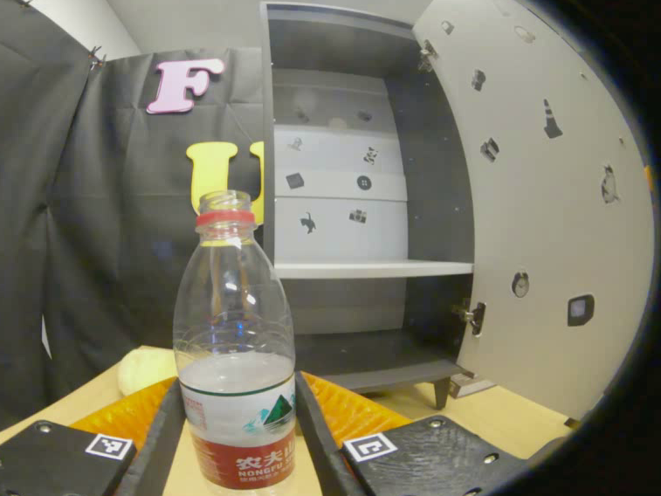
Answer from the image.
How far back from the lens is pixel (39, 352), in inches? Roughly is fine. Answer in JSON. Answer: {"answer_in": 16}
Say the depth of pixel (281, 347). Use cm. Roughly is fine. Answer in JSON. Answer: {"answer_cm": 12}
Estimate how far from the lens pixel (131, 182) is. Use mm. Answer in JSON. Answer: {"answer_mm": 638}
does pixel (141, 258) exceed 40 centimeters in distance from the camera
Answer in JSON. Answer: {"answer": true}
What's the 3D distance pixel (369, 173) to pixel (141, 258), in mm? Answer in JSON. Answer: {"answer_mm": 680}
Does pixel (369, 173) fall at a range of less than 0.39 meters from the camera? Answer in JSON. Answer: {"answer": false}
